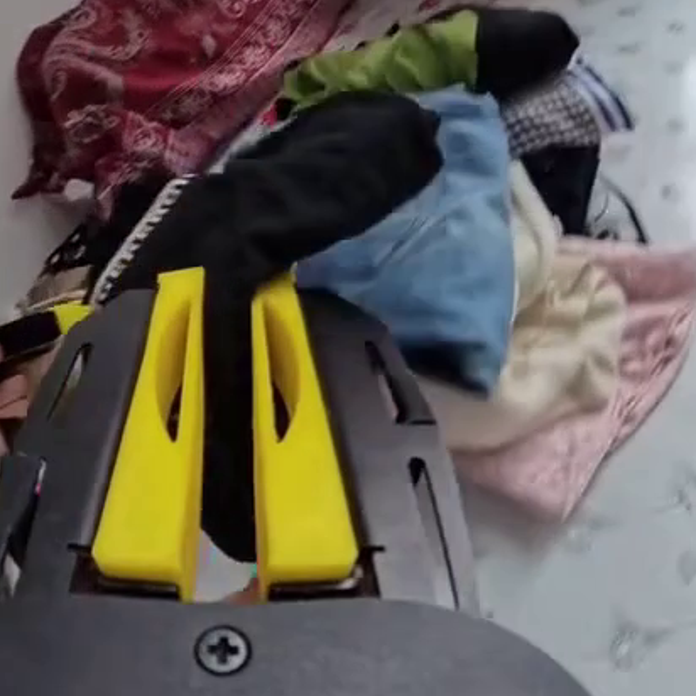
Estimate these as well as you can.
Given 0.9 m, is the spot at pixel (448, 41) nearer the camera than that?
yes
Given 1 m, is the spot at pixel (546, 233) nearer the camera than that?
yes
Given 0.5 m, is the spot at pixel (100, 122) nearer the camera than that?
no
